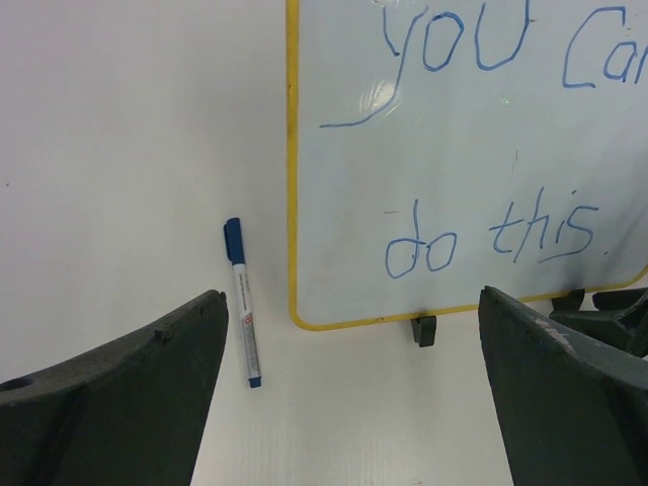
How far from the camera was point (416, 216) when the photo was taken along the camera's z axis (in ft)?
0.998

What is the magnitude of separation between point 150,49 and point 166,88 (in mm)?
48

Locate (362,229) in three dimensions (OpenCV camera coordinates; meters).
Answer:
(0.027, -0.009, 0.301)

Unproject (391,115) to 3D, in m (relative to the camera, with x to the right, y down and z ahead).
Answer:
(0.040, -0.075, 0.257)

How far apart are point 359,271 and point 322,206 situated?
0.066m

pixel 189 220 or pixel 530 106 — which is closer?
pixel 530 106

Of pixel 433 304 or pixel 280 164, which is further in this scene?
pixel 280 164

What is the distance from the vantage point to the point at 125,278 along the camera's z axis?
1.176ft

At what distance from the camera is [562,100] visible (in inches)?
10.69

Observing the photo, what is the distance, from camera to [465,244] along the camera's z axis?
1.081ft

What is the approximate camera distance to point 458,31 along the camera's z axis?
23.5 cm

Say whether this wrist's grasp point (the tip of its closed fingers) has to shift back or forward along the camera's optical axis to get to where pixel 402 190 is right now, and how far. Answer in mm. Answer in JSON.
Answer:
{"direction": "forward", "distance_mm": 140}

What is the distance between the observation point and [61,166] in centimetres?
38.1

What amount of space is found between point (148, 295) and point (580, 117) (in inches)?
13.58

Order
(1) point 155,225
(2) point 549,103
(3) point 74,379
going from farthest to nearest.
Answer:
(1) point 155,225 > (2) point 549,103 > (3) point 74,379

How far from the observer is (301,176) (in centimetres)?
26.8

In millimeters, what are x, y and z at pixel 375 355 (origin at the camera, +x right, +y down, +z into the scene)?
(44, 96, 371)

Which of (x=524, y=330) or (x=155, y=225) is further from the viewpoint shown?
(x=155, y=225)

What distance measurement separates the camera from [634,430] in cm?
6.0

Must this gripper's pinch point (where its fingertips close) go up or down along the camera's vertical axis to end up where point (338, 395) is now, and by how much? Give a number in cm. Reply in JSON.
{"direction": "down", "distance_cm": 10.5}

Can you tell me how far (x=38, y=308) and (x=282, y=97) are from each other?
278 mm

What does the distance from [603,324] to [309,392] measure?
232mm

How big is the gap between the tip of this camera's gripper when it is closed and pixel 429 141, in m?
0.159

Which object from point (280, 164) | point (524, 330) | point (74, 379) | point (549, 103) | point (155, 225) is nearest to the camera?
point (74, 379)

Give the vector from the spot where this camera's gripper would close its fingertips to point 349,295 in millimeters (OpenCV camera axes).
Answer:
(11, 21, 187)

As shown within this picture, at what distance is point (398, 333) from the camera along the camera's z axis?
0.381 meters
